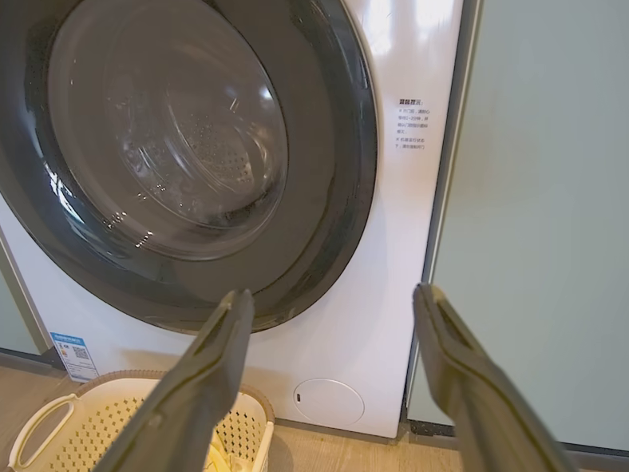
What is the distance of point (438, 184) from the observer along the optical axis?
0.401 metres

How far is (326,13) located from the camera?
12.70 inches

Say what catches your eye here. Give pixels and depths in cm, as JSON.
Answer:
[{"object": "door", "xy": [169, 137], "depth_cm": 46.4}]

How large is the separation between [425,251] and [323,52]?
0.235 m

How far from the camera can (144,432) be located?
6.4cm

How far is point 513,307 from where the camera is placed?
446 millimetres

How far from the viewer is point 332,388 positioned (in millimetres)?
575

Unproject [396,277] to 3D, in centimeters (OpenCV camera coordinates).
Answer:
(9.7, 4.9, 46.0)

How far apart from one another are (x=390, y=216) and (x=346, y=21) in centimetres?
19.4

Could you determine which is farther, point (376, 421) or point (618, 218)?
point (376, 421)

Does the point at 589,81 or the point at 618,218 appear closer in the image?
the point at 589,81

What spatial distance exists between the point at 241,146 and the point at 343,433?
1.606ft

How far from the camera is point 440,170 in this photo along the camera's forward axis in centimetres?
39.3

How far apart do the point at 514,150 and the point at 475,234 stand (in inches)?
3.75

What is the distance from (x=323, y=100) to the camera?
358 millimetres

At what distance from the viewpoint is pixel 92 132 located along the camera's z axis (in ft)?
1.583

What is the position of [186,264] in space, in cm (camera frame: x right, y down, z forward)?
(-16.3, 3.7, 50.7)

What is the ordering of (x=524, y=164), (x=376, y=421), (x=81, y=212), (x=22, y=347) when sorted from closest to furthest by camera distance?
(x=524, y=164), (x=81, y=212), (x=376, y=421), (x=22, y=347)
